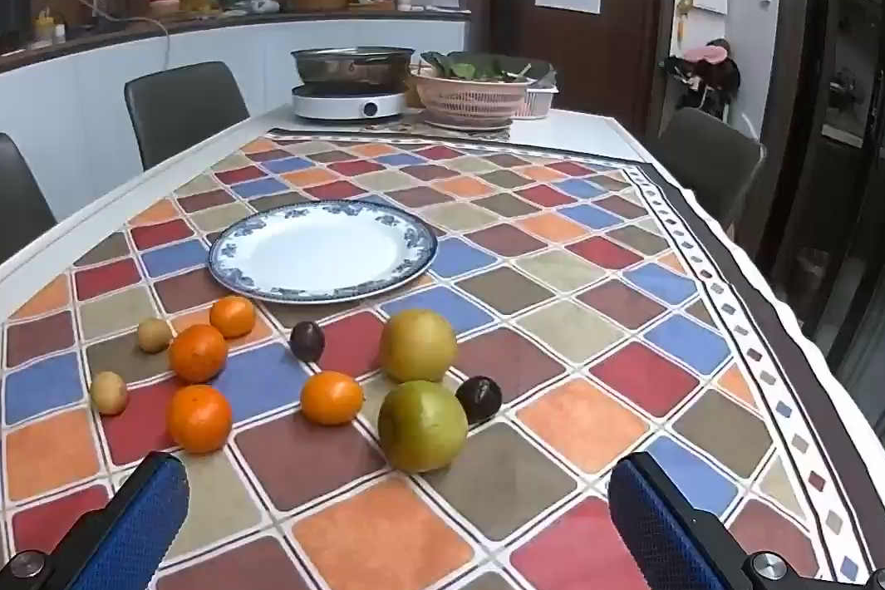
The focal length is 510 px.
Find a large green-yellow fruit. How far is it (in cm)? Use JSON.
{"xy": [416, 340], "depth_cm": 31.3}
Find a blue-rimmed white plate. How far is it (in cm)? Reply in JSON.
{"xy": [333, 250], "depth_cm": 49.7}
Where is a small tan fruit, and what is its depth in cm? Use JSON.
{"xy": [153, 332], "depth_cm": 34.7}
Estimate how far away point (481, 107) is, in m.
0.910
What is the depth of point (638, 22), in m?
2.085
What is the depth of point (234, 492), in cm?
25.5
